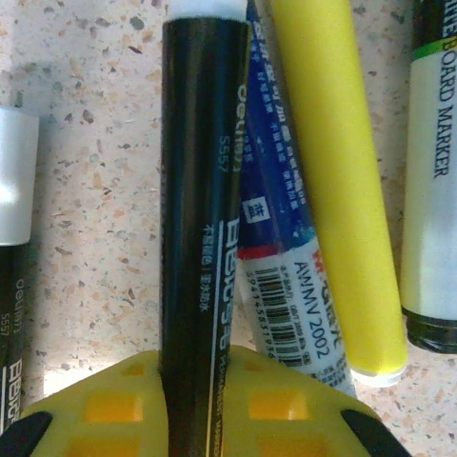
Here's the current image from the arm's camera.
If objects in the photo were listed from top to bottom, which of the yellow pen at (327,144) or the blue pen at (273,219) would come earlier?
The yellow pen.
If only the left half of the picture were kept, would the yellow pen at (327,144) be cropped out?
Yes.
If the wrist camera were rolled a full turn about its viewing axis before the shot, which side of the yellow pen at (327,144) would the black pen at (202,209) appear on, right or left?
Left.
